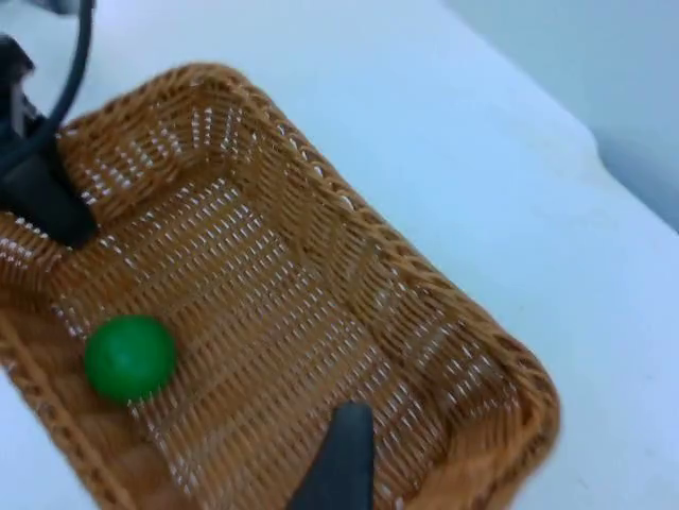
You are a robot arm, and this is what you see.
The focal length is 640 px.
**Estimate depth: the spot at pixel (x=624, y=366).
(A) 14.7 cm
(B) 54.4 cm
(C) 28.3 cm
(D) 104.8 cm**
(B)

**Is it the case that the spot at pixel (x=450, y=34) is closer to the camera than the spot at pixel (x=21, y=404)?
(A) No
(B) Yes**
(A)

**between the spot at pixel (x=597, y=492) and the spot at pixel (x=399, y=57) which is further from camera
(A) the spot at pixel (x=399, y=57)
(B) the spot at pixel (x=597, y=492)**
(A)

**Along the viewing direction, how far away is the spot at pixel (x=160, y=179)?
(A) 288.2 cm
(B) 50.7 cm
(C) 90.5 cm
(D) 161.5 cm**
(B)

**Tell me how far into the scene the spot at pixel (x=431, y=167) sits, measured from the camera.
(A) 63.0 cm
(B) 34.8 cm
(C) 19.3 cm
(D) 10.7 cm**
(A)

